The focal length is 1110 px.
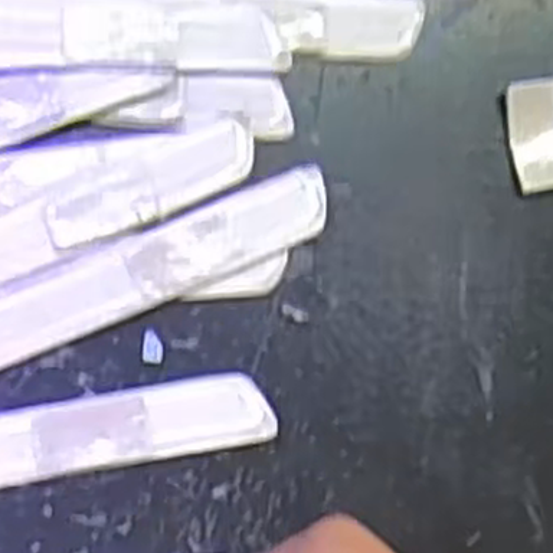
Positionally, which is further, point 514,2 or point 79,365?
point 514,2

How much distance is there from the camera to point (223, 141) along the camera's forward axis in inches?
11.84

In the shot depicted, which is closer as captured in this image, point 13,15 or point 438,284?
point 13,15

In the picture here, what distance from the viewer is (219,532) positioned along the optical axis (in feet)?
0.982

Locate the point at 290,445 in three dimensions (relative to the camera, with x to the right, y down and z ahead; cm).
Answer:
(0.4, 4.6, 30.5)

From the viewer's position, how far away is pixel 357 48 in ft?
1.022

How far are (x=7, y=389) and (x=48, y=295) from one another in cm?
2.7

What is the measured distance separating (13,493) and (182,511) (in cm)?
4.5

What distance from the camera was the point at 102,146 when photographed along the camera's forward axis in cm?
29.4

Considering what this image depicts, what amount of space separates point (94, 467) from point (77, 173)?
7.8 centimetres

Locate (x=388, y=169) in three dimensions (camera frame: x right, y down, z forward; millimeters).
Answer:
(31, -30, 314)

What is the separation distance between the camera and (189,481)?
298 mm

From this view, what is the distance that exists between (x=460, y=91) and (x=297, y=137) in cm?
5.0

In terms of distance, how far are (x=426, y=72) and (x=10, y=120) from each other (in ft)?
0.387

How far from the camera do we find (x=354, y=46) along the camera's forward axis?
0.311 meters

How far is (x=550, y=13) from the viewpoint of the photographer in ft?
1.071

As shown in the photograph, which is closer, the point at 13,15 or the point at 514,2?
the point at 13,15

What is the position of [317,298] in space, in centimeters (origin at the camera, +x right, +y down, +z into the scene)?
(1.1, 0.6, 30.9)

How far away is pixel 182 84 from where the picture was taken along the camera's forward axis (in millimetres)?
299

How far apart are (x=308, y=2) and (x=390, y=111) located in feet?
0.126

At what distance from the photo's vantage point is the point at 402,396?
0.311 metres
